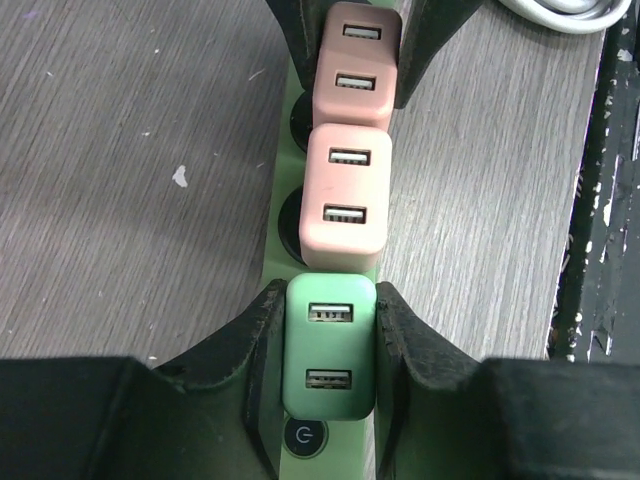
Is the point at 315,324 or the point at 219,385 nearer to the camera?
the point at 219,385

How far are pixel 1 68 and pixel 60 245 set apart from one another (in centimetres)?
9.3

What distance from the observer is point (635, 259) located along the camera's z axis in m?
0.214

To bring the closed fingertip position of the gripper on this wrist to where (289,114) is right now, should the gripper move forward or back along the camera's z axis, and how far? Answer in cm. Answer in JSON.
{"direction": "forward", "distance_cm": 3.6}

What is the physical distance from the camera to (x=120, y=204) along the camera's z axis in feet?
0.658

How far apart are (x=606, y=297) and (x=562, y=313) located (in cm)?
2.5

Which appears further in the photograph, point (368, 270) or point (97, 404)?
point (368, 270)

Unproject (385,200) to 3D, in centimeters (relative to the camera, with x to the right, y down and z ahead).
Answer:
(1.9, -1.2, 12.7)

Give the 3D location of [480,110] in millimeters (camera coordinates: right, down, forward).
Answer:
(85, -68, 225)

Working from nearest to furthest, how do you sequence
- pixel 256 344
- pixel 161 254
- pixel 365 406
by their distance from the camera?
pixel 256 344 < pixel 365 406 < pixel 161 254

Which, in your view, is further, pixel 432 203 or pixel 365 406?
pixel 432 203

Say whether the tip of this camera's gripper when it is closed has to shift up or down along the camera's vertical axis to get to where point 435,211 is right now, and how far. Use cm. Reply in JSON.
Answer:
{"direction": "up", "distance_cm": 3.3}

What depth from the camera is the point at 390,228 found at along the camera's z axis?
20.8 cm

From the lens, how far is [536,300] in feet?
0.676

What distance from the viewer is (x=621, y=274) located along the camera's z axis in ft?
0.694

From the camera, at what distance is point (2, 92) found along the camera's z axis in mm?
207

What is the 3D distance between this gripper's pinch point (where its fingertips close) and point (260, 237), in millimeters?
64

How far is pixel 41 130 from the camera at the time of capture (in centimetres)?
20.5

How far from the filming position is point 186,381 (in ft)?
0.218

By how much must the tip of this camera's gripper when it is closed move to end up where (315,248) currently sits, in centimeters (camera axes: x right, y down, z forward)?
(-0.4, -1.6, -2.4)

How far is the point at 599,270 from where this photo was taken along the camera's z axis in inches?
8.32

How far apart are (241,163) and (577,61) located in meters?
0.194

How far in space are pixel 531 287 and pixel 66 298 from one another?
0.215m

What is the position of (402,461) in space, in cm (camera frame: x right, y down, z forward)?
(1.7, 4.5, 8.7)

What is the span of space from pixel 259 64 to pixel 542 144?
153mm

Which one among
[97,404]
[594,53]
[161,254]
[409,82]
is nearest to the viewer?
[97,404]

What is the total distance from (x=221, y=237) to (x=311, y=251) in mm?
85
